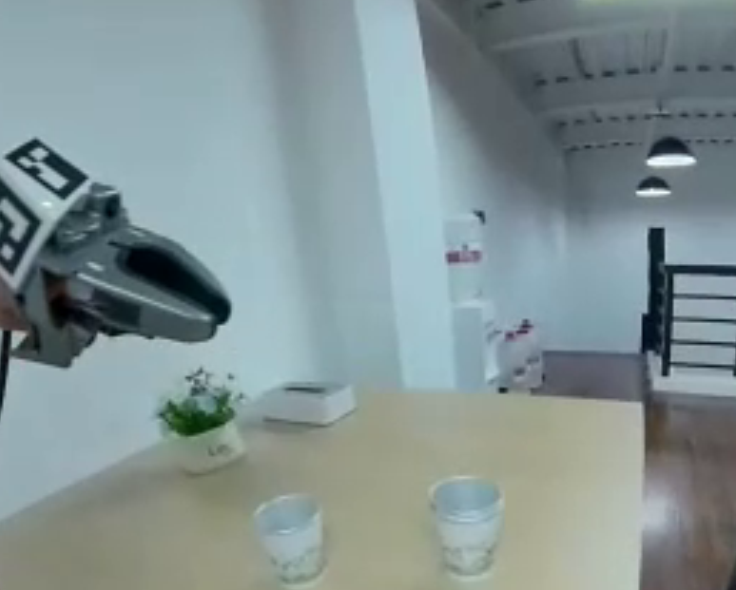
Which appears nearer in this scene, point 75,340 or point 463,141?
point 75,340

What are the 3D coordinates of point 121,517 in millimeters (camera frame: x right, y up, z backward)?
(-409, -336, -577)

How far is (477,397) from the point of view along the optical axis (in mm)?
973

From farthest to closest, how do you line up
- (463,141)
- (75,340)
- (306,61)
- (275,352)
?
(463,141), (306,61), (275,352), (75,340)

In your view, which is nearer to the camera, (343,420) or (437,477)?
(437,477)

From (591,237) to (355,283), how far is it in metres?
4.85

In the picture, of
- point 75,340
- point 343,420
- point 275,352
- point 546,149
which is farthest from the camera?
point 546,149

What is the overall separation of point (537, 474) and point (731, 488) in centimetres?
181.0

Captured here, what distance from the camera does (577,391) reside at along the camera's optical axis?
321.8 cm

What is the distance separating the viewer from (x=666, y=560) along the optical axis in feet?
3.78

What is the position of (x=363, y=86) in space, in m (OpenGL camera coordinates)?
(-0.014, 0.682, -1.432)

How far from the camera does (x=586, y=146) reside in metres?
5.38

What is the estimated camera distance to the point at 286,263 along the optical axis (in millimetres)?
1416

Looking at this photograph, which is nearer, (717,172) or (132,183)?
(132,183)

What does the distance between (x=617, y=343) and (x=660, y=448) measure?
11.442ft

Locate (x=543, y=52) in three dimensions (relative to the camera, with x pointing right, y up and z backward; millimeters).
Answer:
(1584, 2350, -3916)

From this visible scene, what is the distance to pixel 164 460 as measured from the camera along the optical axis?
803mm

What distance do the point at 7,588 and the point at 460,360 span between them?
1977 millimetres

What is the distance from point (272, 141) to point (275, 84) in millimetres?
214

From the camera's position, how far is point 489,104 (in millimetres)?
3512

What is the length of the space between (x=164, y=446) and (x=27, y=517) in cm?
33.6

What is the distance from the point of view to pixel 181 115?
113.2 centimetres

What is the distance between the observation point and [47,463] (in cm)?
70.7
